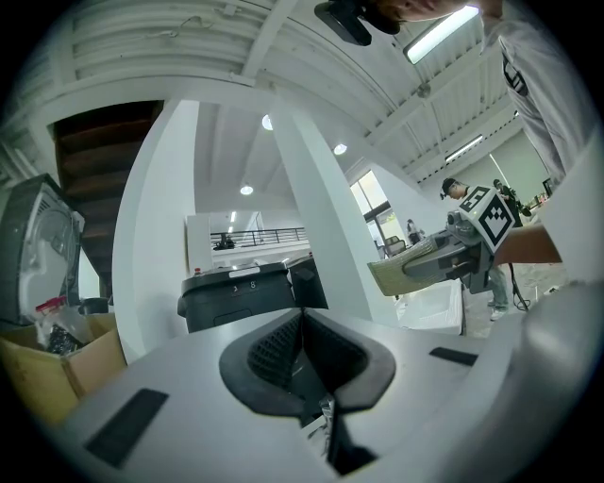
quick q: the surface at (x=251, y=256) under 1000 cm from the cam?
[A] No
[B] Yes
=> B
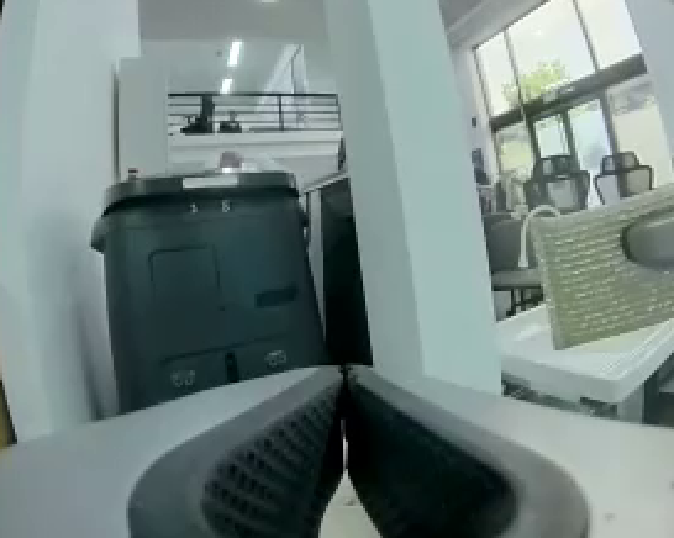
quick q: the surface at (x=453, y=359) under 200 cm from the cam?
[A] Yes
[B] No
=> A
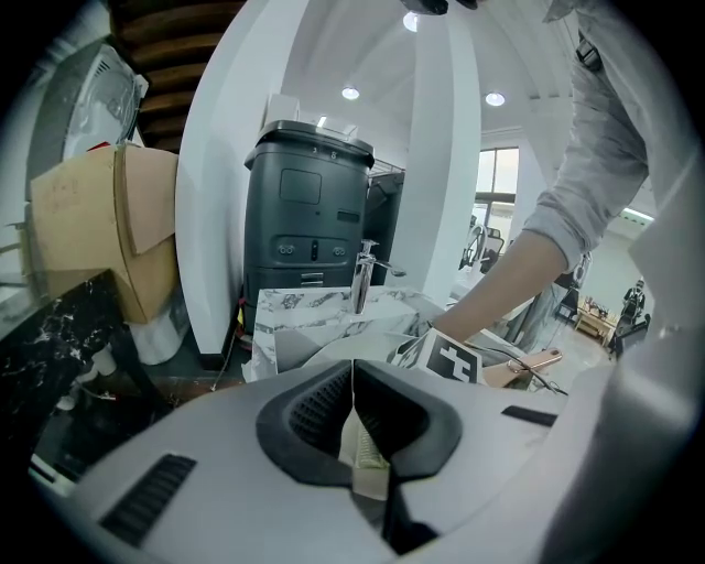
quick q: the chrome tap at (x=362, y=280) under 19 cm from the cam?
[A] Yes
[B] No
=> B
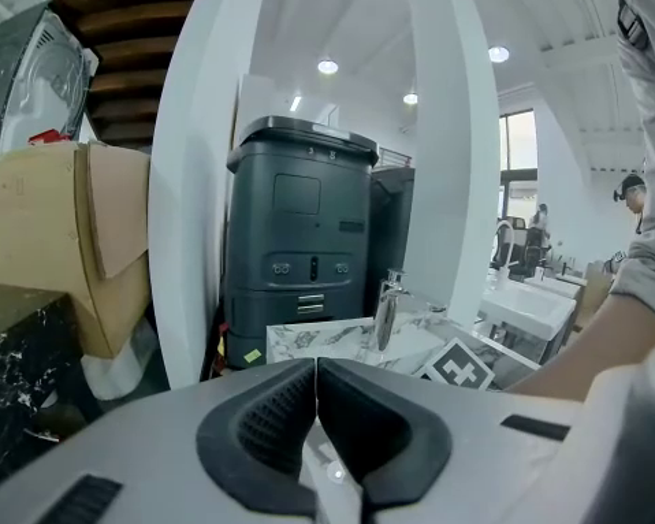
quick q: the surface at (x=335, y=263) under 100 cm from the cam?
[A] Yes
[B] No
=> A
